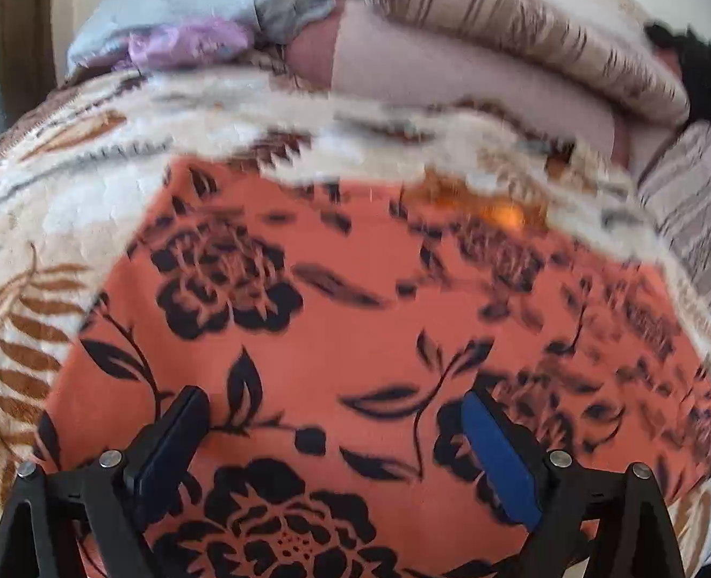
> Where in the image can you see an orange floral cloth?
(335, 316)
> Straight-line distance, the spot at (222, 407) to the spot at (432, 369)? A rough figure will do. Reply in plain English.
Somewhere around 9 cm.
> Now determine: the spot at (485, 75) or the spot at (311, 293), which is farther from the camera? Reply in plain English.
the spot at (485, 75)
